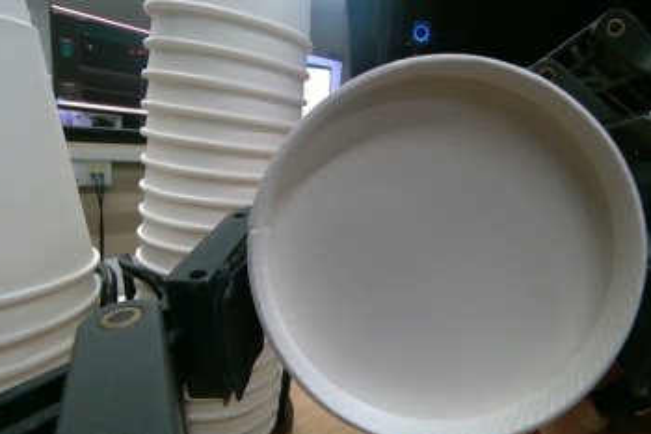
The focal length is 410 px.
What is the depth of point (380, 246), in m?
0.086
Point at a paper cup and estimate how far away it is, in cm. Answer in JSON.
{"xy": [447, 239], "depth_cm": 8.6}
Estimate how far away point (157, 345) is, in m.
0.062
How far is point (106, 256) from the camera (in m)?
1.421
